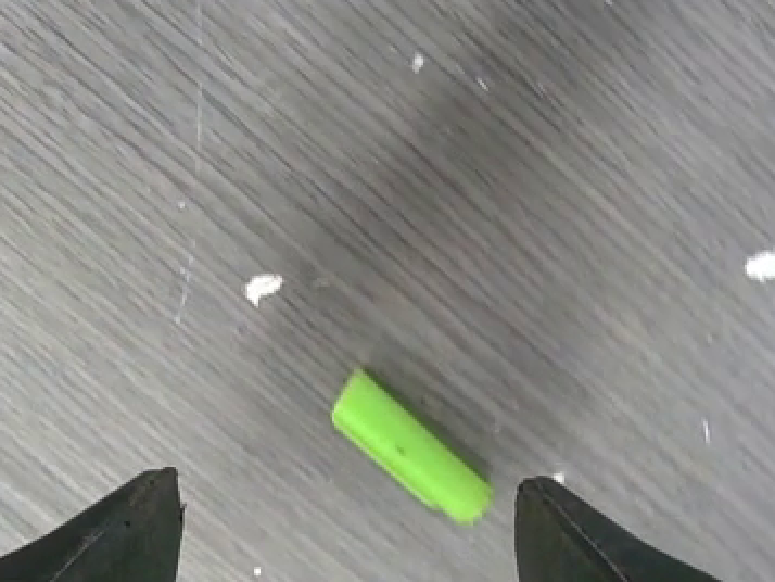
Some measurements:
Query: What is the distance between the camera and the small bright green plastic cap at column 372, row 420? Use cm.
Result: Its depth is about 18.6 centimeters.
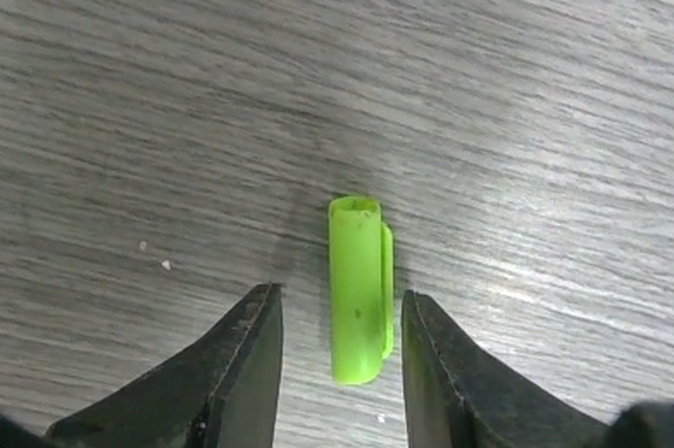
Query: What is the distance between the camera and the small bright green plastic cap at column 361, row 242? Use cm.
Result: Its depth is about 13.9 centimeters.
